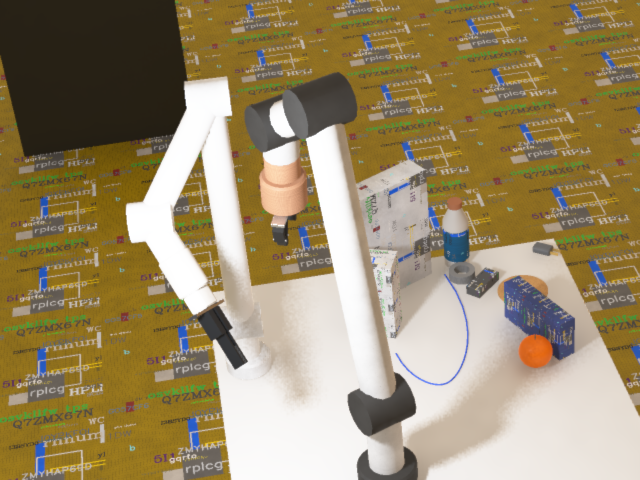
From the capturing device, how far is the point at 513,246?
10.424 feet

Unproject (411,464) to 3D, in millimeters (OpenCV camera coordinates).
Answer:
(160, 393, 2616)

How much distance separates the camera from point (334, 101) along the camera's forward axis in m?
2.291

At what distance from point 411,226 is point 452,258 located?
14.6 cm

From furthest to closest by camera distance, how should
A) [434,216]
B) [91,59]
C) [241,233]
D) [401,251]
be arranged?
1. [91,59]
2. [434,216]
3. [401,251]
4. [241,233]

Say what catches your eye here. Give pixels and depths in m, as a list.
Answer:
- bottle (455, 233): 3.077 m
- box (482, 282): 3.049 m

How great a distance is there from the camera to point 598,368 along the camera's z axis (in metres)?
2.832

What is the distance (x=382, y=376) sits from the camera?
2.493 meters

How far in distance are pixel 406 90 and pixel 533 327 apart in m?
2.264

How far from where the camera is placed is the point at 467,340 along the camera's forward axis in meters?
2.930

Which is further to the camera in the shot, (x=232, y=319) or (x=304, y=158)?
(x=304, y=158)

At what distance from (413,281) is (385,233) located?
0.534ft

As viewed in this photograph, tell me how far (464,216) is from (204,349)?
1.169 meters

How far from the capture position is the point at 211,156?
2.599 meters

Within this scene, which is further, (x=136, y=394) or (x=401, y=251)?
(x=136, y=394)

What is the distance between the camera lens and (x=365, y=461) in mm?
2632

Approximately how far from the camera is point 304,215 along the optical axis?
4494mm

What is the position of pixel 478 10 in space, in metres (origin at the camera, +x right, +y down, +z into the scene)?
(0.583, -0.844, 5.492)
